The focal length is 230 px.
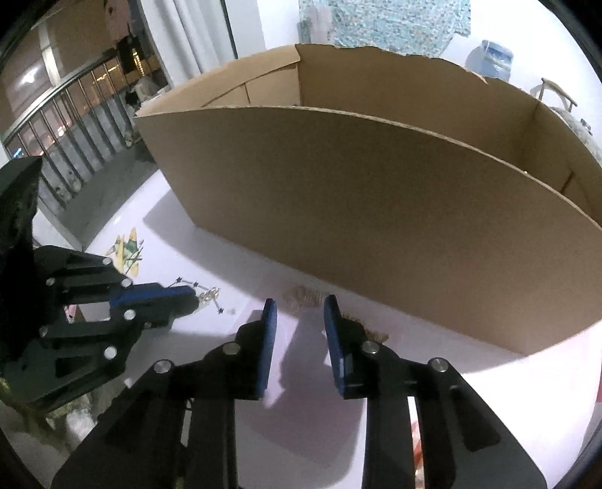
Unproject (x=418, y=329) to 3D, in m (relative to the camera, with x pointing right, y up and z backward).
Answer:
(0.072, -0.049, -0.120)

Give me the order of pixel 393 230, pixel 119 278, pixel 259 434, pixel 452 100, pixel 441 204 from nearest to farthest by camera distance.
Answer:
pixel 441 204, pixel 393 230, pixel 259 434, pixel 119 278, pixel 452 100

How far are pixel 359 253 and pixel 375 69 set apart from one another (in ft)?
0.72

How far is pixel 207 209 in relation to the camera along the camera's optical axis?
14.7 centimetres

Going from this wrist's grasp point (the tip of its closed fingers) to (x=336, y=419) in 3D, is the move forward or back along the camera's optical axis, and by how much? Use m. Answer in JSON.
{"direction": "back", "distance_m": 0.031}

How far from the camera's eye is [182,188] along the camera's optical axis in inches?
5.49

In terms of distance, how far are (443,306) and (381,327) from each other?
40mm

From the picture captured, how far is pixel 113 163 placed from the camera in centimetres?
152.3

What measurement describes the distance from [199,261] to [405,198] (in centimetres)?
15.5

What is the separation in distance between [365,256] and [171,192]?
0.23m

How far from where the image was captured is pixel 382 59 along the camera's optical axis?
170mm

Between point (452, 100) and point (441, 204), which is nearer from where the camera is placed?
point (441, 204)

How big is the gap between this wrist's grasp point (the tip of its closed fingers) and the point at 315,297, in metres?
0.02

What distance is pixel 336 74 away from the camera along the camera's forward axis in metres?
0.21

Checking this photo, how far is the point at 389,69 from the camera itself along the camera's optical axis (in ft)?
0.58

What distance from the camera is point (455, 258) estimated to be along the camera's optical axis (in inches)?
2.71

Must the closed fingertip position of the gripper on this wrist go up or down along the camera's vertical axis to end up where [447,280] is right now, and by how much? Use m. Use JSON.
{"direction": "up", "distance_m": 0.023}

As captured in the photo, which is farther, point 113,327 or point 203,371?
point 113,327

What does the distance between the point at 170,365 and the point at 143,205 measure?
0.23m

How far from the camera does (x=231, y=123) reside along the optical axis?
0.07m

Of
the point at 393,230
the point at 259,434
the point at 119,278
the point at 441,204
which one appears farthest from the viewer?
the point at 119,278

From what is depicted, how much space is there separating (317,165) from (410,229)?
0.121 feet

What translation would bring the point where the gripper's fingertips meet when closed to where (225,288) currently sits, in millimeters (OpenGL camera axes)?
(-52, 9, -24)

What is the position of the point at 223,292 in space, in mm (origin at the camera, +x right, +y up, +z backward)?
(-52, -30, -152)

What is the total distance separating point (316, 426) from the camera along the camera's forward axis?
98 mm

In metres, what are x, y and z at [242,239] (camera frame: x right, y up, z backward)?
(-0.039, 0.006, -0.159)
